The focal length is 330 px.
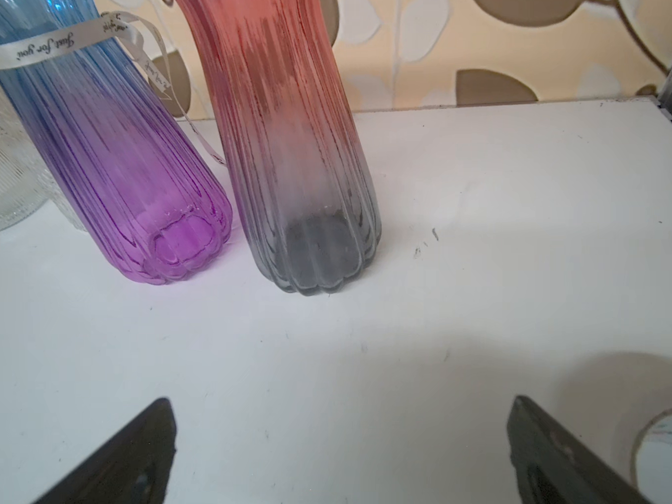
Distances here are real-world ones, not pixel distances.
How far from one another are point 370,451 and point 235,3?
0.210 metres

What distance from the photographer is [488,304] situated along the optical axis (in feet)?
0.743

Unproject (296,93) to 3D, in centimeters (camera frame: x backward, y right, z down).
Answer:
(-16.2, -1.9, -7.4)

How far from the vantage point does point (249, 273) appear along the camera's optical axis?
277 mm

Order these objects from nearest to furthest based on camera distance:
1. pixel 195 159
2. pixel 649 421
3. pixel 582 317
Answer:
pixel 649 421 < pixel 582 317 < pixel 195 159

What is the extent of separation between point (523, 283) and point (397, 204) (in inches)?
4.61

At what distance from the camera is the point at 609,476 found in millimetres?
70

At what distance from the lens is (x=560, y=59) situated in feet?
1.187

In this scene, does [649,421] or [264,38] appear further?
[649,421]

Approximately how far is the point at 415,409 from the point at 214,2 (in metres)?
0.211

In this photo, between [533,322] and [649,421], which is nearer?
[649,421]

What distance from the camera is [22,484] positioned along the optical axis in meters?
0.199

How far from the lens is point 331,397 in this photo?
204 mm

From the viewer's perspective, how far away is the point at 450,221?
0.279 metres

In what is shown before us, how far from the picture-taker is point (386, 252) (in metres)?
0.268

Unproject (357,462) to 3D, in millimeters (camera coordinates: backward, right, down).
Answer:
(-182, 11, 103)

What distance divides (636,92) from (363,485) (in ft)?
1.546

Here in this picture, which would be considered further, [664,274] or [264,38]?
[664,274]

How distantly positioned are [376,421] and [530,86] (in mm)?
393

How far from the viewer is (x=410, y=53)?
38.7 cm

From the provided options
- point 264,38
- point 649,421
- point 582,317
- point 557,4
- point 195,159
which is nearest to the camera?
point 264,38

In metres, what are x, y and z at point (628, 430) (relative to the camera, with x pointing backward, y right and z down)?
(-0.172, 0.146, 0.083)

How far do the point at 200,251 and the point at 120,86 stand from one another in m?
0.120
